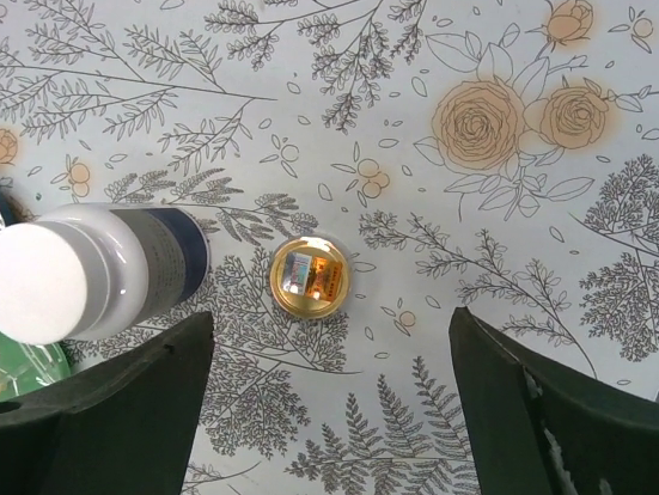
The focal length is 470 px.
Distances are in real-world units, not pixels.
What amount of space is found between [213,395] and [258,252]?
7.7 centimetres

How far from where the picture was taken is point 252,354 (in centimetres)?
23.0

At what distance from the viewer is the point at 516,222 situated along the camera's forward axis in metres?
0.21

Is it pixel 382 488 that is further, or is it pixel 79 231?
pixel 382 488

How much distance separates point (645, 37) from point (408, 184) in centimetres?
11.4

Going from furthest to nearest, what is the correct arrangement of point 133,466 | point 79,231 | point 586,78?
point 586,78
point 79,231
point 133,466

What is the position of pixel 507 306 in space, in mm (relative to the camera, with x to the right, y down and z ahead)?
(81, 27, 212)

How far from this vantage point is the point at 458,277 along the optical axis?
0.21m

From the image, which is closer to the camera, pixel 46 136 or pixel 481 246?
pixel 481 246

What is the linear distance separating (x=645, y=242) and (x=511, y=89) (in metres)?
0.09

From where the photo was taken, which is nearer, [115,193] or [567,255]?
[567,255]

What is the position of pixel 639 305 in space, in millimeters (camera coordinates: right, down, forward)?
(138, 26, 204)

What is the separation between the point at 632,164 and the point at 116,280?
0.693ft

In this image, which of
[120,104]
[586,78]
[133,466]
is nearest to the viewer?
[133,466]

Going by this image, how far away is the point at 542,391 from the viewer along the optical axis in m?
0.09

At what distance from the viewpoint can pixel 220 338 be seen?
23.1 cm

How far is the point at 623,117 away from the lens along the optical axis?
198 mm

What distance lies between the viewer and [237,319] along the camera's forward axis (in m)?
0.23

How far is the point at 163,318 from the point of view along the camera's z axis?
0.23 meters

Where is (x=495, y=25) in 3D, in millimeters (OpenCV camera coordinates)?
(71, -95, 202)

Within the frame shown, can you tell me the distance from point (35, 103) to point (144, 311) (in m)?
0.13

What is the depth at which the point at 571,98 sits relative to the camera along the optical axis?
20.0 cm
